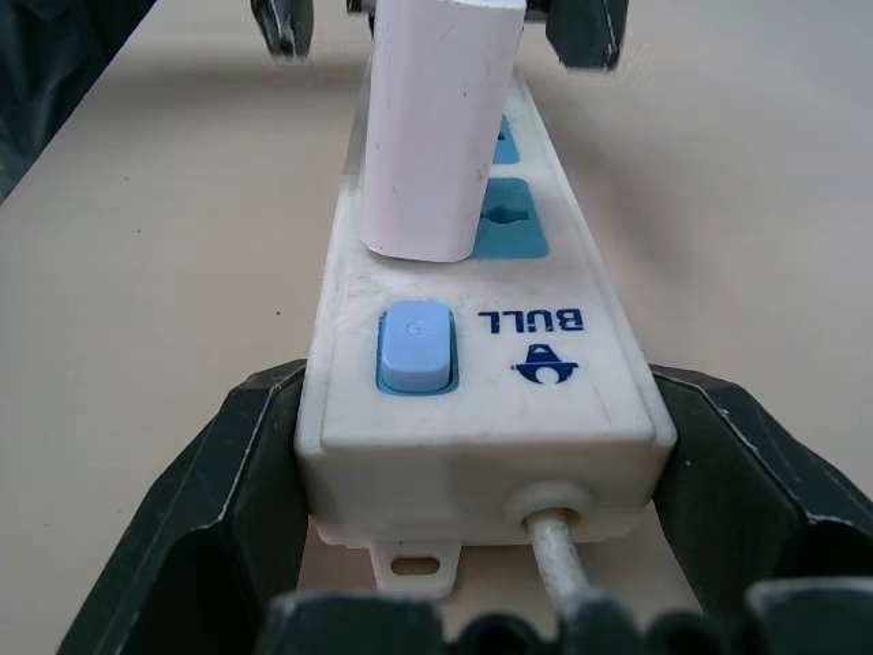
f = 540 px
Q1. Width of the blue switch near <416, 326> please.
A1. About 11 mm.

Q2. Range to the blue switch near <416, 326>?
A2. About 85 mm.

